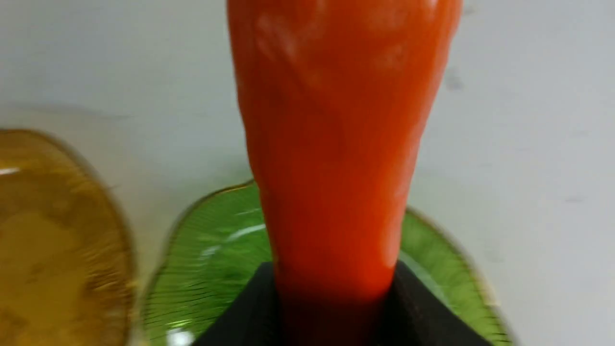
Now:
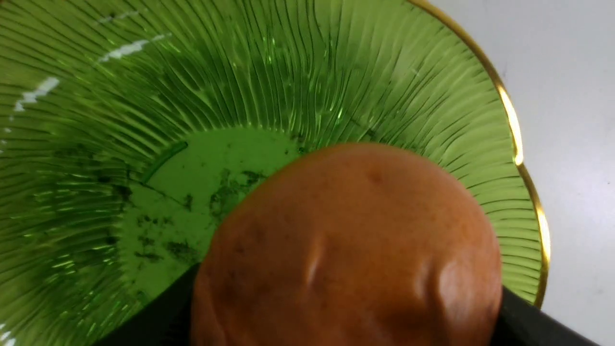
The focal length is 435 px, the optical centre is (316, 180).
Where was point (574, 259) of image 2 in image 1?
out of view
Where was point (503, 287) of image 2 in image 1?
on the gripper
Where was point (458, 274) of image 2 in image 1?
moved
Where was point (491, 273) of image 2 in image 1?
moved
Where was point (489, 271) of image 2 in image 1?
moved
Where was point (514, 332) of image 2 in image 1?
on the gripper
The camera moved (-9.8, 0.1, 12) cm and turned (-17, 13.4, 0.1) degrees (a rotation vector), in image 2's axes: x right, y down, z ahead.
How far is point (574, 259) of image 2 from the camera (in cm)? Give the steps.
Match in image 1: out of view, so can't triangulate
Depth by eye: about 22.5 cm
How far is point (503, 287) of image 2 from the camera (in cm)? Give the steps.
Match in image 1: it moves with the camera, so can't triangulate
Depth by eye: about 9.8 cm
